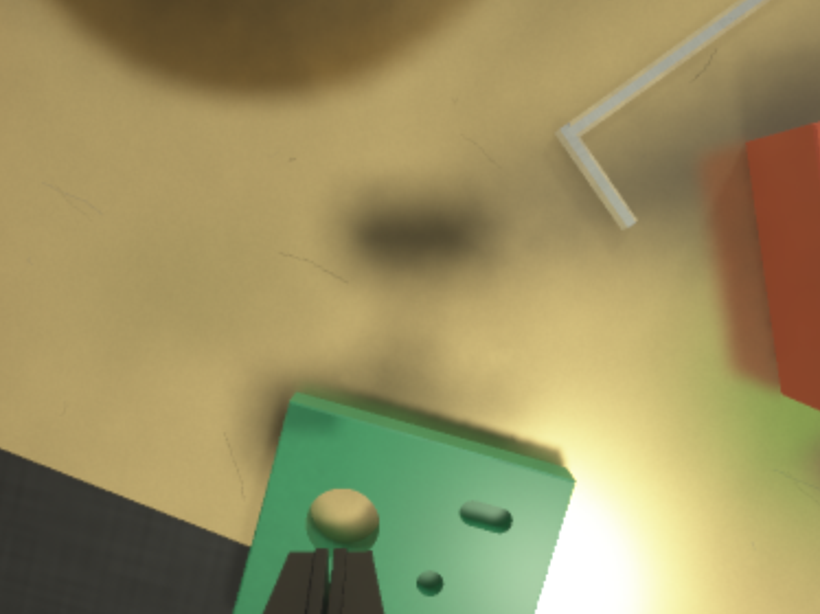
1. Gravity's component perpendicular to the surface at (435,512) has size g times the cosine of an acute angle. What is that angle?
0°
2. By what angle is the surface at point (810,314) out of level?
90°
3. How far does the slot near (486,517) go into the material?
0.004 m
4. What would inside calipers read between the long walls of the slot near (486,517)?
0.006 m
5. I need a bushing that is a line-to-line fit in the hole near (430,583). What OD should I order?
0.006 m
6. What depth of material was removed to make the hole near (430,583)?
0.004 m
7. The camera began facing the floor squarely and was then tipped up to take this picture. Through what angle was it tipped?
5°
